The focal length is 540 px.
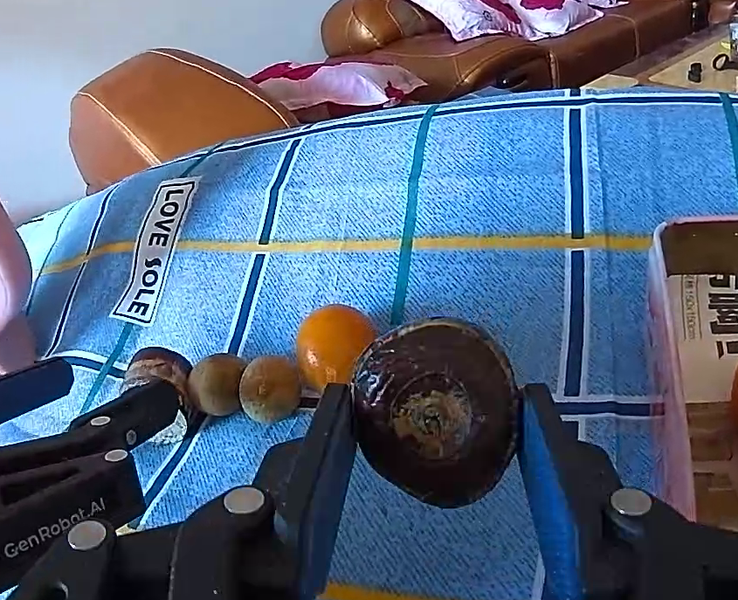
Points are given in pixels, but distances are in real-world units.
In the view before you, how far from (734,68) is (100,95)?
1.667 m

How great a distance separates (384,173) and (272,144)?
3.36 inches

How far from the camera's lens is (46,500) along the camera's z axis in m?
0.115

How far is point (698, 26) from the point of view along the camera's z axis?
7.807 ft

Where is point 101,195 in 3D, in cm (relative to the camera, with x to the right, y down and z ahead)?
(-20.5, -7.5, 36.7)

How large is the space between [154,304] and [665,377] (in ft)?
0.855

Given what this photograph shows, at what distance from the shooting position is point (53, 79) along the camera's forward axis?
1.722 metres

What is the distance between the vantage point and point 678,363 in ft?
0.409

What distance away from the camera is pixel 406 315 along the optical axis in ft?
0.780

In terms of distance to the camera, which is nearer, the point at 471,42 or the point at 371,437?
the point at 371,437

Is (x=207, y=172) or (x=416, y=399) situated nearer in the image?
(x=416, y=399)

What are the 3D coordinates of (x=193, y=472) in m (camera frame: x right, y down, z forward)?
(-0.074, 0.071, 0.207)

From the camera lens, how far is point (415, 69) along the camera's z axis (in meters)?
1.760

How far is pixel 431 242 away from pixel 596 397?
105 millimetres

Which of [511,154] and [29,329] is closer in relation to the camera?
[511,154]

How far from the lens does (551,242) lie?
22.6 centimetres

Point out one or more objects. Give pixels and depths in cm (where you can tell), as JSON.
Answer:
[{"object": "pink box", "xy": [679, 322]}, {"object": "dark brown round fruit", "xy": [434, 414], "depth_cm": 10.8}]

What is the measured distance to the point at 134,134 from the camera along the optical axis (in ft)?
3.121
